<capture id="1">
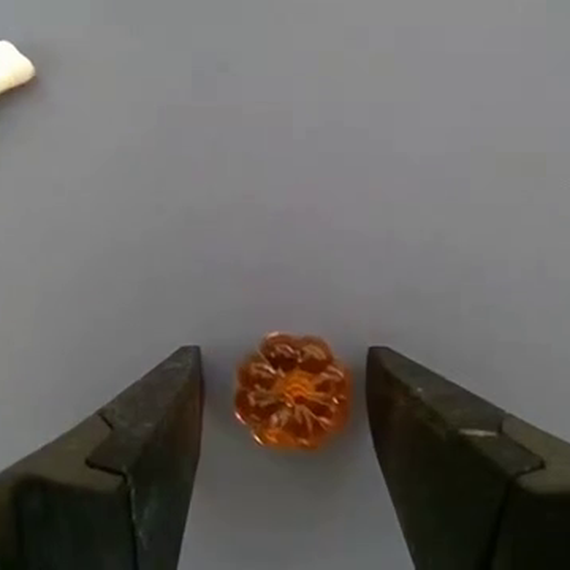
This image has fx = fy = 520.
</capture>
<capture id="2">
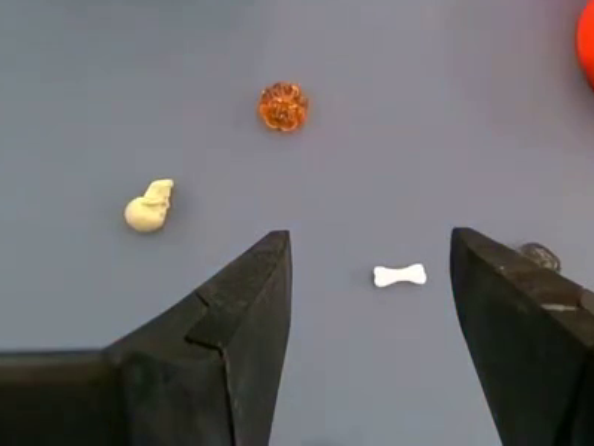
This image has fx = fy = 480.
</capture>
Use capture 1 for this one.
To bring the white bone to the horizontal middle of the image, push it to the right.
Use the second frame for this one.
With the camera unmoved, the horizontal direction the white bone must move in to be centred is left.
